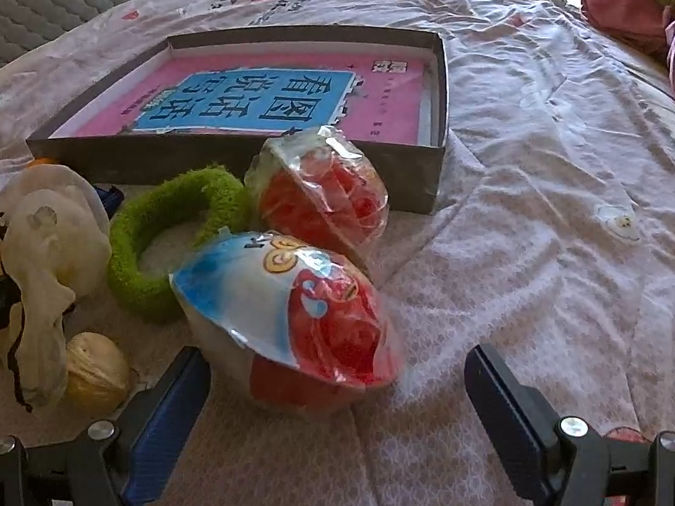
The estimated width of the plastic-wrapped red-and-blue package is 0.05 m.
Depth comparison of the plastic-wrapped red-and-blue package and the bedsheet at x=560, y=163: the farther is the bedsheet.
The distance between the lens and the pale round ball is 0.11 m.
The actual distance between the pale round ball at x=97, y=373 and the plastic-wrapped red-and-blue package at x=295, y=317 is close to 0.08 m.
